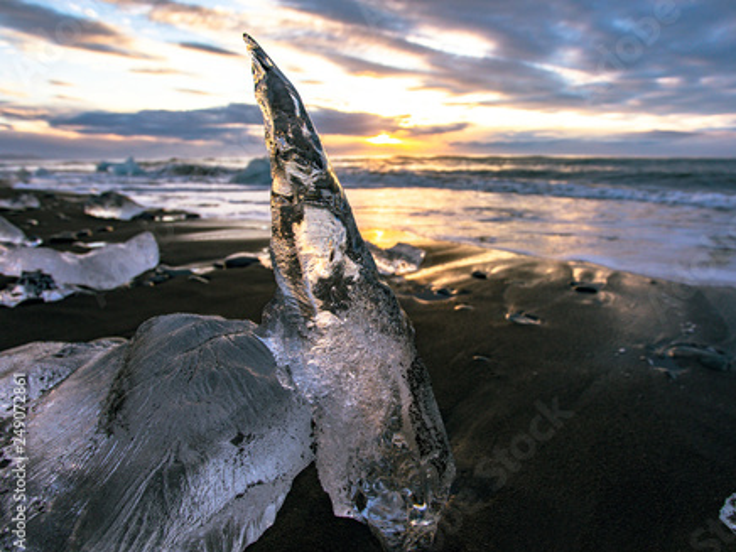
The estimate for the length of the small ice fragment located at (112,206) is 1.5 ft.
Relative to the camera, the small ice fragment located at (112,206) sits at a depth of 13.2 ft.
